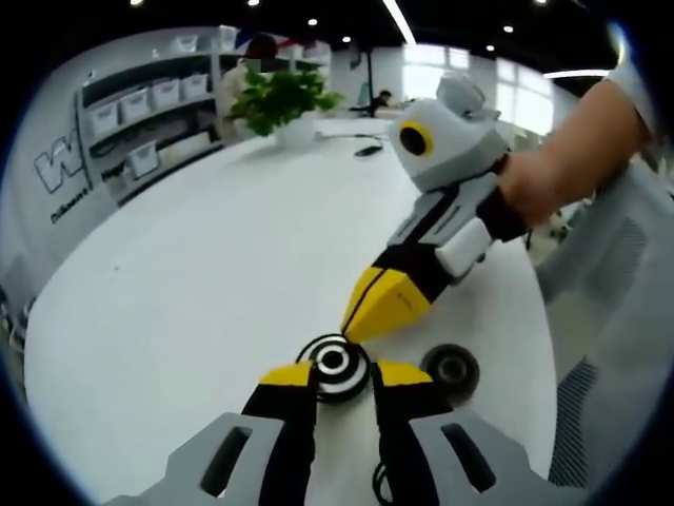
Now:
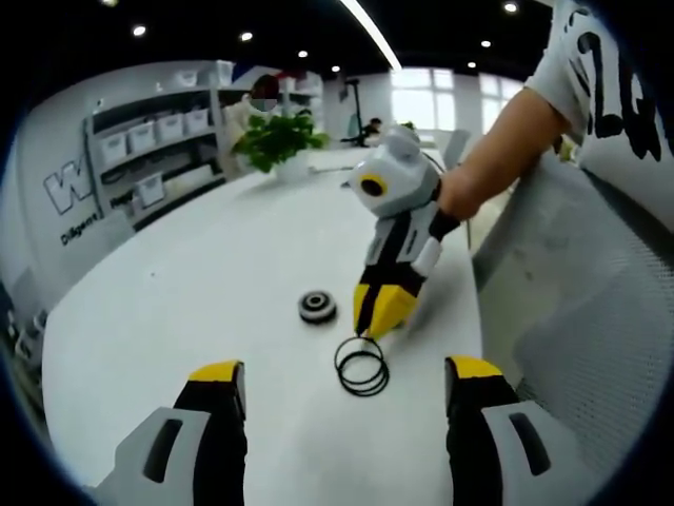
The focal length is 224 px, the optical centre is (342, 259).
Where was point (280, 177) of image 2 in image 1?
[282, 142]
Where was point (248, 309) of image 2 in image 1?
[224, 344]
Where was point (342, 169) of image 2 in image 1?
[355, 136]
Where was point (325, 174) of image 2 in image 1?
[336, 140]
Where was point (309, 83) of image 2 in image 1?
[317, 52]
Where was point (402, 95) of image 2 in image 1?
[415, 70]
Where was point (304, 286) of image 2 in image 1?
[313, 309]
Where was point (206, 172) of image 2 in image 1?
[203, 139]
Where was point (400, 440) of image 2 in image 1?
out of view
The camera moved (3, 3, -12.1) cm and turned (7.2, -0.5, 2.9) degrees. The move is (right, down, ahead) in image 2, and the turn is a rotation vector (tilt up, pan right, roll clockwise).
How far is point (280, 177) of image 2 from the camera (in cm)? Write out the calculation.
In image 1: (282, 142)
Lens distortion: too large to triangulate
Depth by eye ≈ 84.9 cm
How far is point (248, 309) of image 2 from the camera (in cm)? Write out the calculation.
In image 1: (224, 344)
Lens distortion: too large to triangulate
Depth by eye ≈ 26.9 cm
